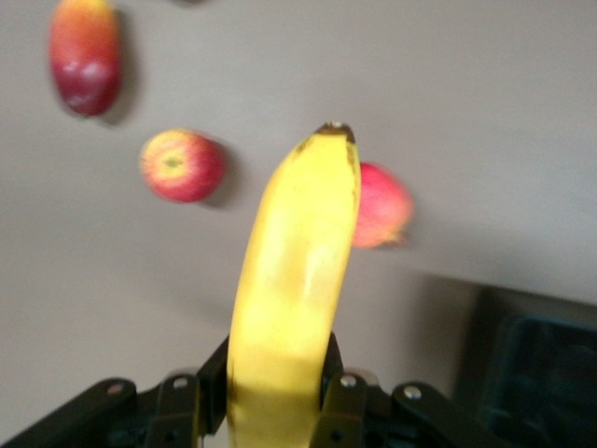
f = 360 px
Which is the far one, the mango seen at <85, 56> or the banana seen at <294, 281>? The mango is deeper.
